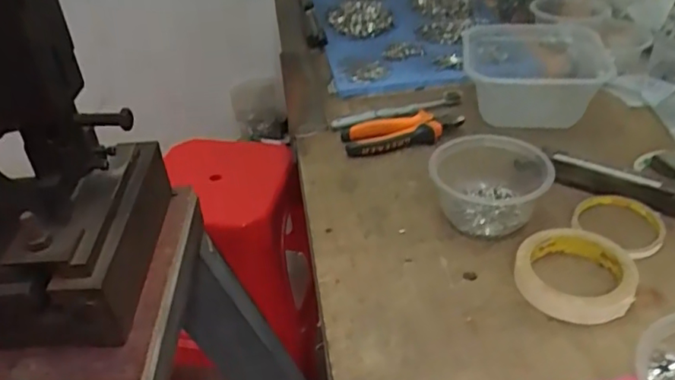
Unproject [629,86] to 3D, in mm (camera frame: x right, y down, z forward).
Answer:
(384, -137, 774)

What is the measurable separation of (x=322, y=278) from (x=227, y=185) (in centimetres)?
65.6

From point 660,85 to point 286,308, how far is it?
771mm

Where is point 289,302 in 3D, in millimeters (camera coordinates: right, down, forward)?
(-97, 226, 1182)

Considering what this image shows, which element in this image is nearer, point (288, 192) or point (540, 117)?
point (540, 117)

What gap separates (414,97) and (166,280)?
15.60 inches

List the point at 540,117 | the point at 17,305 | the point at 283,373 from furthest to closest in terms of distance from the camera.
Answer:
the point at 283,373 > the point at 540,117 > the point at 17,305

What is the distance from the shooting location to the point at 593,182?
0.607m

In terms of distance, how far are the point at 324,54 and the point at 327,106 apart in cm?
18.6

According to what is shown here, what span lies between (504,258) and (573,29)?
408 mm

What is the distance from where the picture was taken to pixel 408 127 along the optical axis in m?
0.700

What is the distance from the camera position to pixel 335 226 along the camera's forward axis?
1.961 ft

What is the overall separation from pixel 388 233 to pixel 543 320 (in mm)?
167

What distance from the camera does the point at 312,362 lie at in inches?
46.61

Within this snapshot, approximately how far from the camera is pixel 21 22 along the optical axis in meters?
0.458

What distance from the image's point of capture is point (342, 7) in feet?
3.430

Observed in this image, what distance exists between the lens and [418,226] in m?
0.588

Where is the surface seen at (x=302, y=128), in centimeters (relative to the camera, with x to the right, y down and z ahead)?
(-4.4, -7.9, 75.1)

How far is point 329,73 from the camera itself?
837 mm

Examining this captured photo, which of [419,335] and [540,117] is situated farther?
[540,117]

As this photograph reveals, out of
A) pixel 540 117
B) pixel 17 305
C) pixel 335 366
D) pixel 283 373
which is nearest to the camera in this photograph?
pixel 335 366

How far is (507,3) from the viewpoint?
976 millimetres
